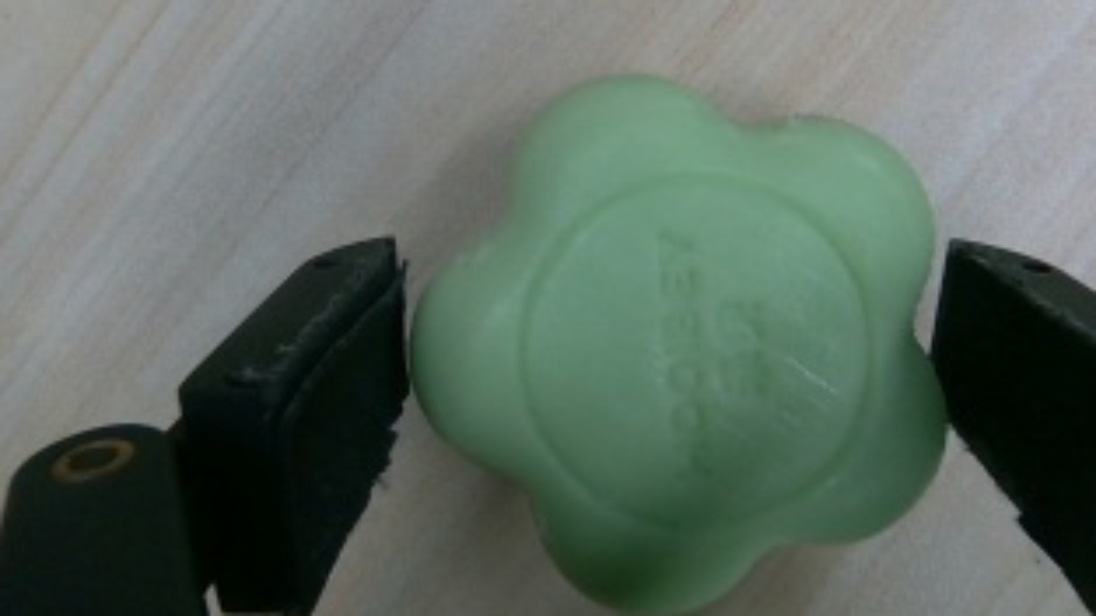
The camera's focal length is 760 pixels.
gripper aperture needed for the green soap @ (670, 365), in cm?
5.7 centimeters or so.
